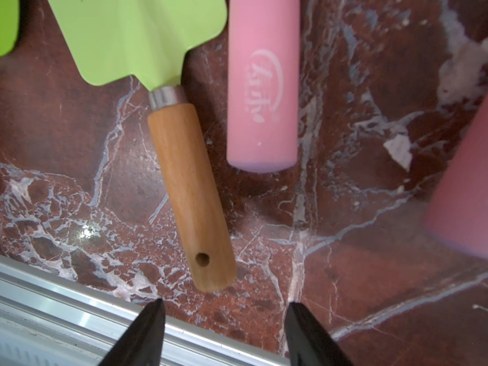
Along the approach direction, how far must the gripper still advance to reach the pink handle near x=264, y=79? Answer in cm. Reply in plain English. Approximately 1.4 centimetres.
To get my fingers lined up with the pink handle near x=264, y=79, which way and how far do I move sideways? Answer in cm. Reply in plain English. Maybe 1.2 centimetres to the right.
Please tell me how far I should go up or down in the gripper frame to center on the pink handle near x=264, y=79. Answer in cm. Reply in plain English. Target offset 8.2 centimetres up.
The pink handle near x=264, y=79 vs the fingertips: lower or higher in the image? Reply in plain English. The pink handle near x=264, y=79 is higher in the image.
